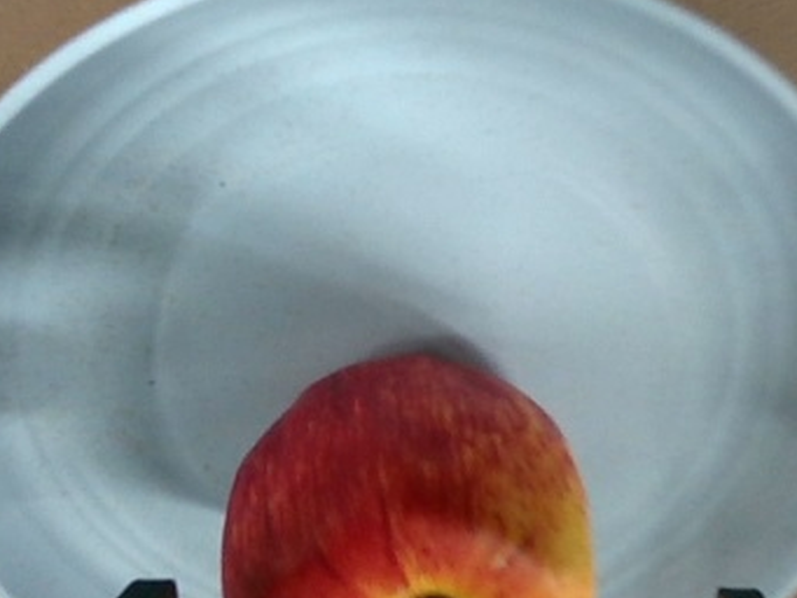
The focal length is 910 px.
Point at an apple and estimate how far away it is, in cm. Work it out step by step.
Pixel: (412, 578)
Edge pixels: (223, 567), (590, 530)
Apparent size = √((590 − 223)² + (567 − 530)²) = 369 px
Real size ≈ 6.5 cm
Depth = focal length × real size / apparent size = 910 × 6.5 / 369 = 16.0 cm
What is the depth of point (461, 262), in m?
0.189
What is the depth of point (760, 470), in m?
0.214
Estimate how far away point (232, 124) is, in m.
0.167
